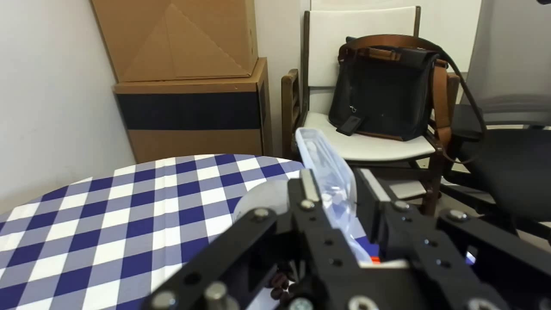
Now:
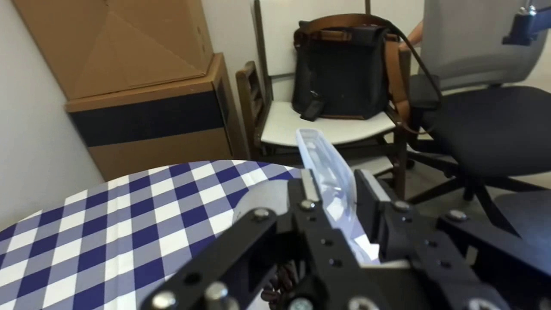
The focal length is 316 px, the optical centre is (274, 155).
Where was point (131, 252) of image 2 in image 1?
[177, 227]
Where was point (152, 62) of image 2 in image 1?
[203, 56]
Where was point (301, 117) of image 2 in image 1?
[337, 130]
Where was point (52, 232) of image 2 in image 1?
[101, 199]
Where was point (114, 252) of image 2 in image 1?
[163, 225]
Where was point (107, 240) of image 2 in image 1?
[155, 213]
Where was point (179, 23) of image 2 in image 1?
[236, 23]
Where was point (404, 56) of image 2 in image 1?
[452, 83]
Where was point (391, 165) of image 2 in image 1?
[423, 190]
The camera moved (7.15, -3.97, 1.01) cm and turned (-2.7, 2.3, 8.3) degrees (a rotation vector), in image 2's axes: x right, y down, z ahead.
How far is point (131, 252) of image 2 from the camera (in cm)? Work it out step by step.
Same point in image 1: (177, 227)
Lens distortion: small
Without the rotation = (177, 227) rotated by (2.7, -2.3, -8.3) degrees = (175, 226)
Disparity in x = 175 - 131 = 44 px
Pixels from centre = 175 - 274 = -99 px
Depth = (focal length × move right - pixels from centre × move ahead) / disparity = (316 × 7.15 - (-99) × 1.01) / 44 = (2259.4 - (-99.99)) / 44 = 2359.39 / 44 = 53.6 cm
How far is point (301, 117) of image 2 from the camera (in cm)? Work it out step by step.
Same point in image 1: (337, 130)
Lens distortion: small
Without the rotation = (337, 130) rotated by (2.7, -2.3, -8.3) degrees = (319, 107)
Disparity in x = 319 - 301 = 18 px
Pixels from centre = 319 - 274 = 45 px
Depth = (focal length × move right - pixels from centre × move ahead) / disparity = (316 × 7.15 - 45 × 1.01) / 18 = (2259.4 - 45.45) / 18 = 2213.95 / 18 = 123.0 cm
